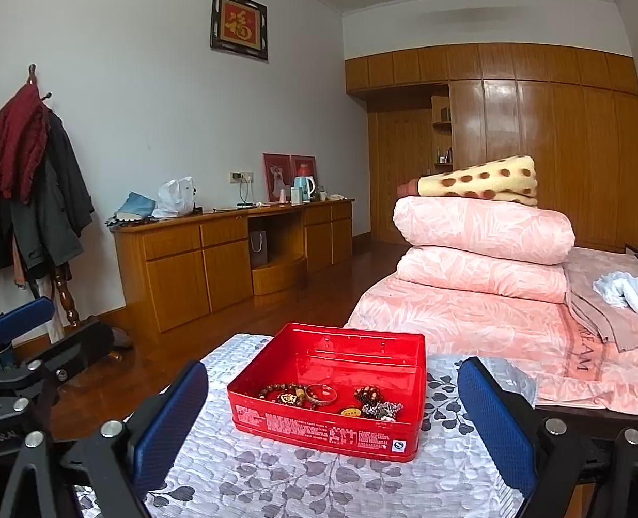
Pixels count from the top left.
sensor-to-spot at pixel 112,129 distance	5.2 feet.
sensor-to-spot at pixel 391,195 distance	13.7 feet.
sensor-to-spot at pixel 92,303 distance	5.2 feet.
sensor-to-spot at pixel 254,130 distance	8.5 feet.
sensor-to-spot at pixel 291,445 distance	1.2 feet.
sensor-to-spot at pixel 281,249 distance	8.7 feet.
the spot at pixel 140,431 z-depth	0.2 feet.
